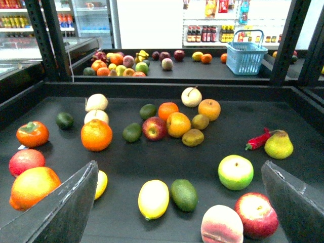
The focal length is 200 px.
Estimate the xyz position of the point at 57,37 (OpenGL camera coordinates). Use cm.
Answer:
(-58.1, 48.6, -111.6)

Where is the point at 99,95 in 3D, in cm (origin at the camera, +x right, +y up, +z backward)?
(-27.6, 12.5, -89.6)

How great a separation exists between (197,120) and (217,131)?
0.272ft

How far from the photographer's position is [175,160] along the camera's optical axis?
617 millimetres

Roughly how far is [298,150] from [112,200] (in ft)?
1.943

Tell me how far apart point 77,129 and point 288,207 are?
779 millimetres

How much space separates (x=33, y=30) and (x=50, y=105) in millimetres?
446

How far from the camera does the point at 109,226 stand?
43.2cm

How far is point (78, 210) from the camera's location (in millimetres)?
81

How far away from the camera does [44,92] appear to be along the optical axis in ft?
3.425

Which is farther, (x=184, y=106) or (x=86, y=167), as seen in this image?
(x=184, y=106)

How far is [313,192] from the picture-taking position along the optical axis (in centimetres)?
7.6

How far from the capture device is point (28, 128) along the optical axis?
0.655 metres

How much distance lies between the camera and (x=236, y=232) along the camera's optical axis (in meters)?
0.345

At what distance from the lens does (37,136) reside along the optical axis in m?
0.658

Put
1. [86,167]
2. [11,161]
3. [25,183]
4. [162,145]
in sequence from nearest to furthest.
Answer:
[86,167] < [25,183] < [11,161] < [162,145]

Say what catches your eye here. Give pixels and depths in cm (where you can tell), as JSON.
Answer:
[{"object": "small yellow lemon", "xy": [102, 183]}, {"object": "bigger yellow oval fruit", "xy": [152, 199], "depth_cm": 43.9}]

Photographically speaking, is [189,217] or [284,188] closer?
[284,188]
